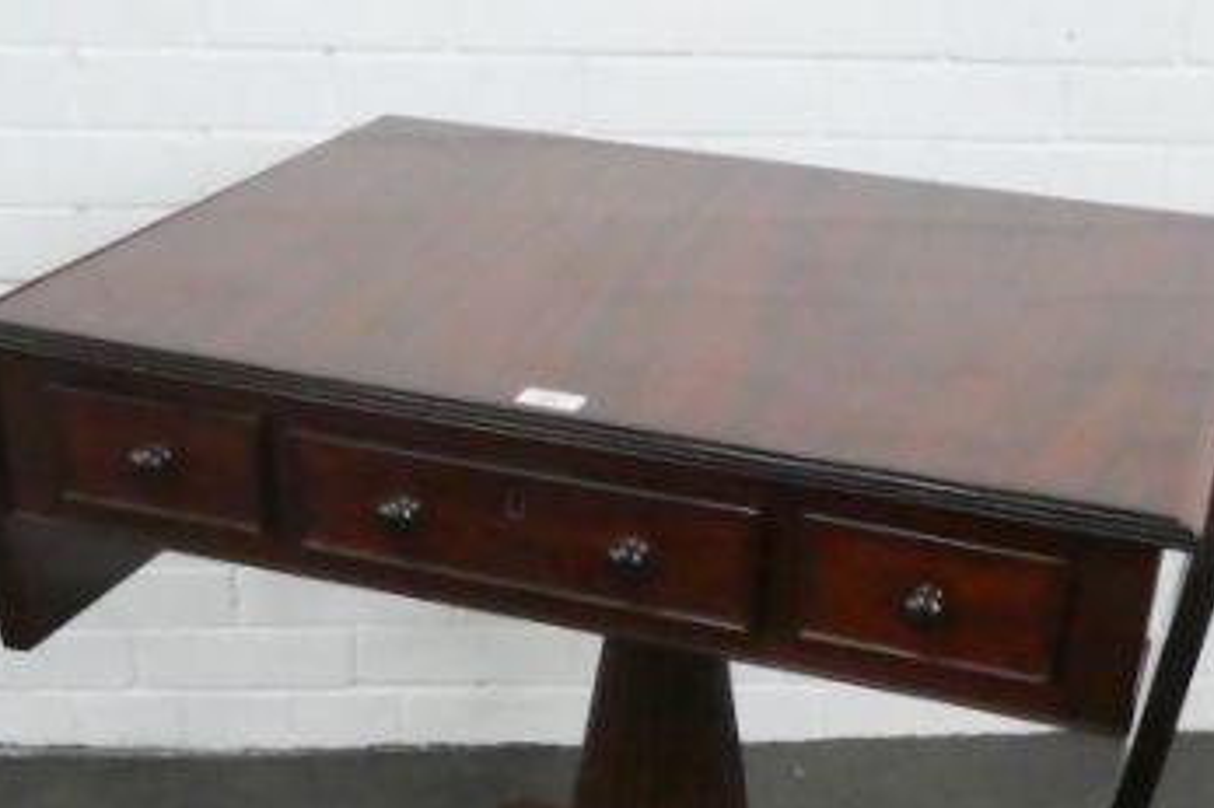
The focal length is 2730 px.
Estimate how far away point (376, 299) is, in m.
2.082
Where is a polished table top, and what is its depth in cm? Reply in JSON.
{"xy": [655, 529], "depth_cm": 193.1}
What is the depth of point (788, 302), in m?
2.084
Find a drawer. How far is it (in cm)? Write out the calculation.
Position in the image: (526, 529)
Edges: (288, 484), (753, 575)
Size in pixels = √((753 − 288)² + (575 − 484)²) = 474 px
Physical size ≈ 34.2 cm
Depth = focal length × physical size / size in pixels = 2730 × 34.2 / 474 = 197.0 cm
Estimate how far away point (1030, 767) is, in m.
3.043
